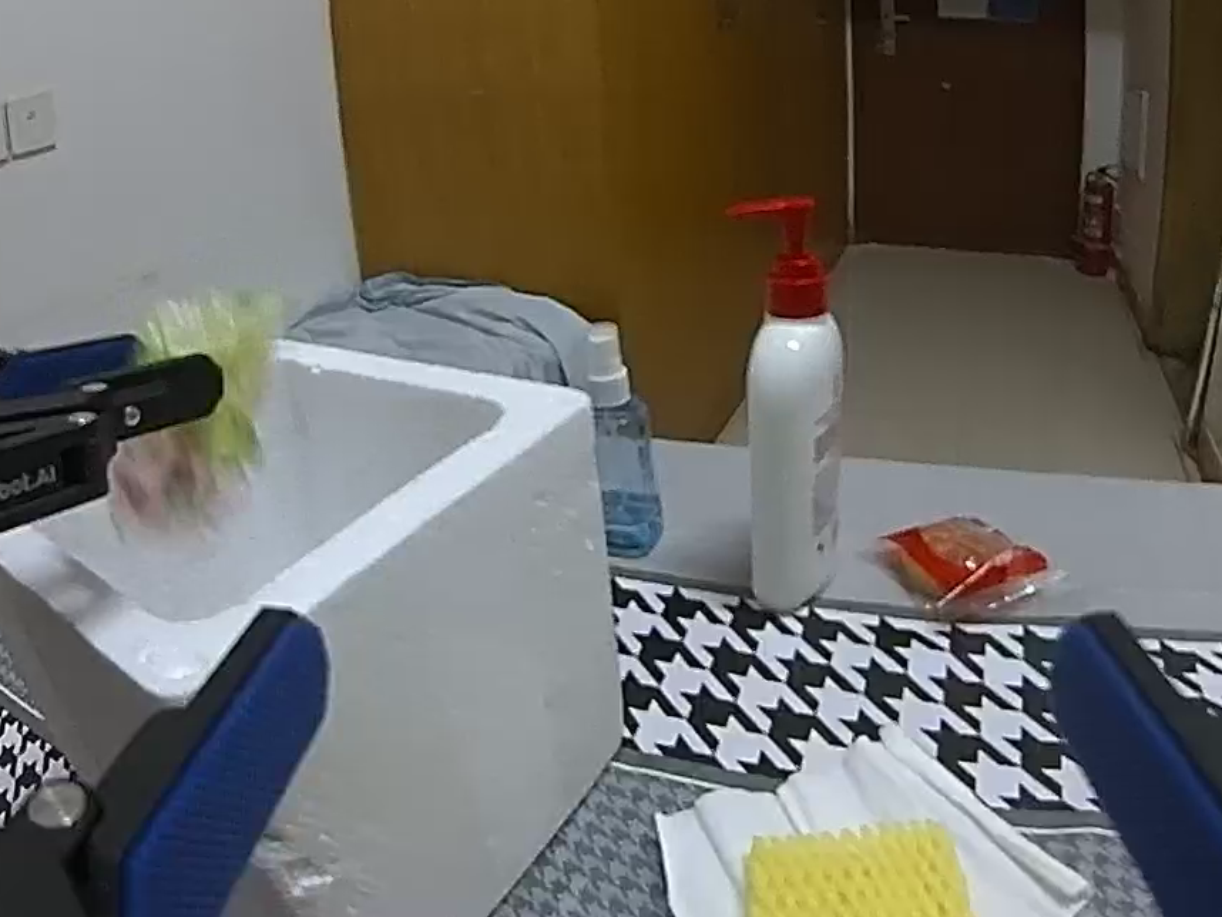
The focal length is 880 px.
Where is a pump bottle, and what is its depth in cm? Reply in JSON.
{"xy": [794, 452], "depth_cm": 39.6}
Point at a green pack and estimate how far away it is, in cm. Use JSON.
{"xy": [237, 427], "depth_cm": 23.2}
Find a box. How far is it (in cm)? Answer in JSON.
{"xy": [459, 679], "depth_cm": 23.7}
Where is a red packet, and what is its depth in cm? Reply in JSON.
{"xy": [964, 558], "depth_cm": 41.8}
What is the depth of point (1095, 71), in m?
3.322
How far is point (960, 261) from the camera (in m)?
3.692
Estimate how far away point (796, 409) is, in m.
0.389
